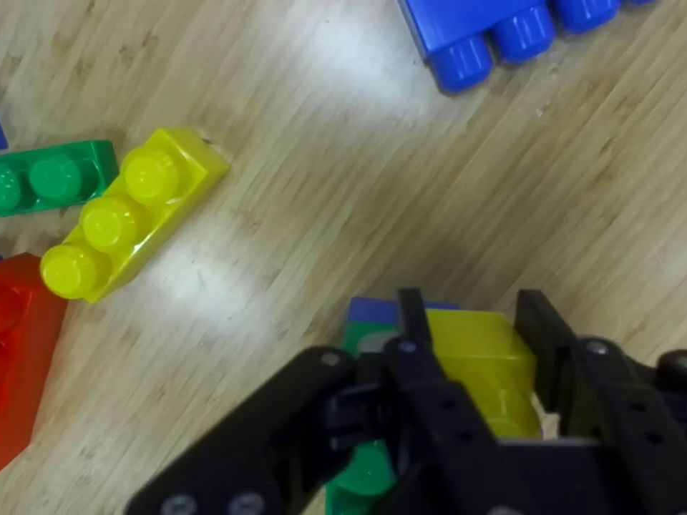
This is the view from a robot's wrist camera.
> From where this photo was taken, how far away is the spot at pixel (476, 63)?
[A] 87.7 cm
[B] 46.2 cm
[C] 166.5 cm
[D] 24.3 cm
[D]
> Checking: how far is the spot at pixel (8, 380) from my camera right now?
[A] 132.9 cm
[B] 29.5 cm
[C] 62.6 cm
[B]
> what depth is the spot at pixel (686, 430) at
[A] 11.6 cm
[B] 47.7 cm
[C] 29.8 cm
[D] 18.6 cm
[A]
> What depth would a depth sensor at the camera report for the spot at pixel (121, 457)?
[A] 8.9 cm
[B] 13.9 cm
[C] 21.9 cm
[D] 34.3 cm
[D]
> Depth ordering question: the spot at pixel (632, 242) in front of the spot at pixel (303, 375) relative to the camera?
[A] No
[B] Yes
[A]
